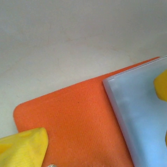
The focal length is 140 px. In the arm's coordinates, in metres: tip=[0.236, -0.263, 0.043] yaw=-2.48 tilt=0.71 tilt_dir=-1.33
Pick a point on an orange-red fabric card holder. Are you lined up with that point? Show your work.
Orange-red fabric card holder: at (76, 118)
Going straight down, the gripper lands at: (96, 129)
Offset right in the picture ~ -0.017 m
Offset up in the picture ~ 0.009 m
Picture right, in the arm's axes = (cos(yaw), sin(yaw)) = (cos(-2.48), sin(-2.48)) = (-0.789, -0.614)
Picture up, in the arm's axes = (-sin(yaw), cos(yaw)) = (0.614, -0.789)
Move = offset right * picture right + offset up * picture up = -0.017 * (-0.789, -0.614) + 0.009 * (0.614, -0.789) = (0.019, 0.003) m
New position = tip + move = (0.236, -0.263) + (0.019, 0.003) = (0.255, -0.260) m
Distance to move = sqrt(0.019**2 + 0.003**2) = 0.019 m
Lined up (within 0.02 m)? 0.019 < 0.02, so yes
